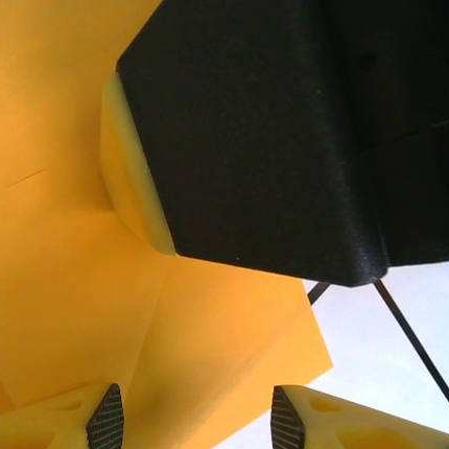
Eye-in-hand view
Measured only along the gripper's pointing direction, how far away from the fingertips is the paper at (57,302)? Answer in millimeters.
19 mm.

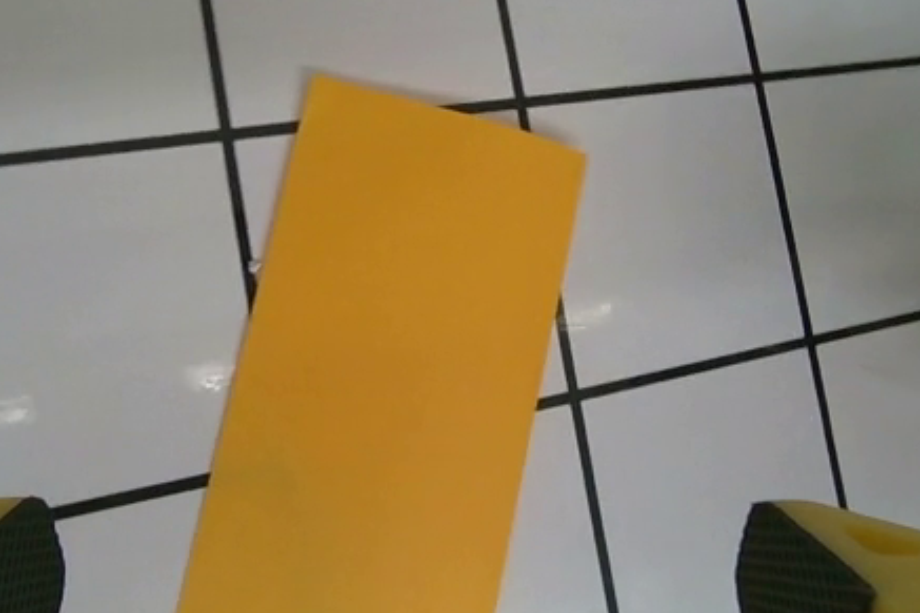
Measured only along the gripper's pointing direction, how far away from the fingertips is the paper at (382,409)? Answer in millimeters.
138 mm.

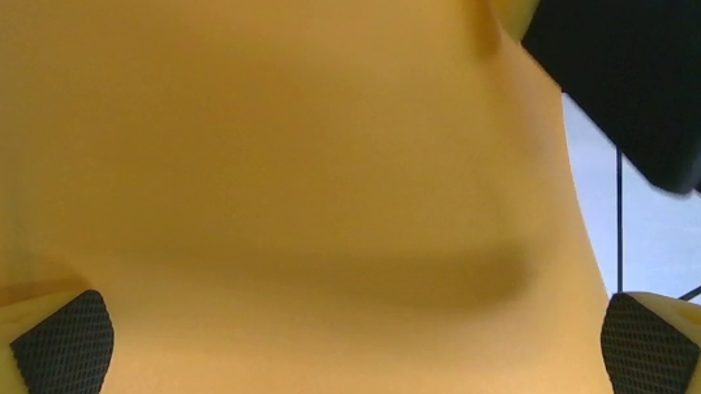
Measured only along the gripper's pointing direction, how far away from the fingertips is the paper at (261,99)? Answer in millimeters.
36 mm.

